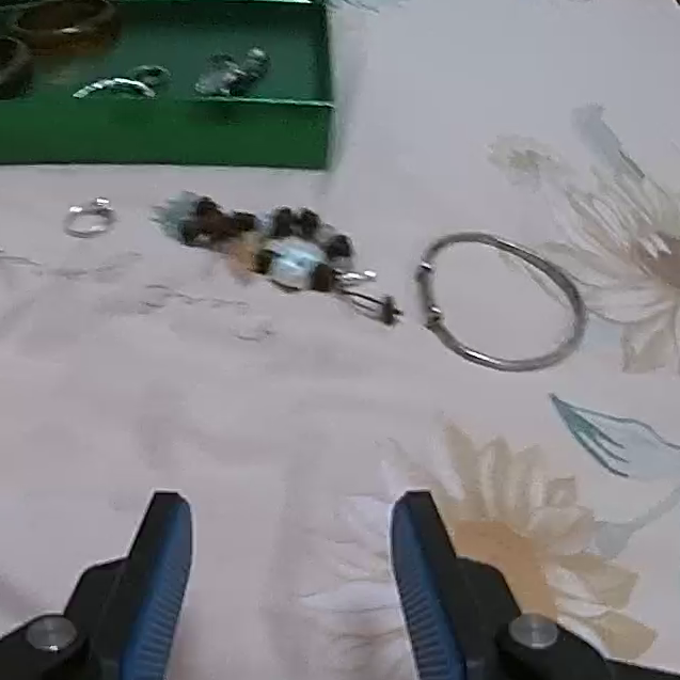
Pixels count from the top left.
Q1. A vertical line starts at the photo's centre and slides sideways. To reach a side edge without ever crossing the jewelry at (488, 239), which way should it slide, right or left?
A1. Left

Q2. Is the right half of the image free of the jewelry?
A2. No

